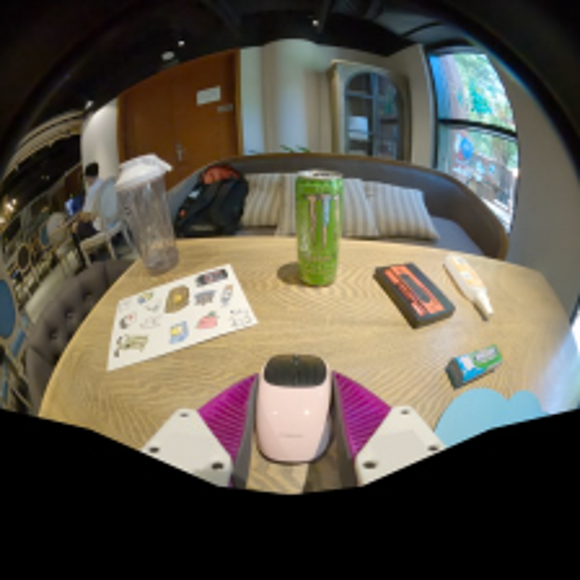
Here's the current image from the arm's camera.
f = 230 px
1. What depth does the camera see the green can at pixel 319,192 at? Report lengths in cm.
23.8 cm
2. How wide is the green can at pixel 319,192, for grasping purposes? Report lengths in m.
0.054 m
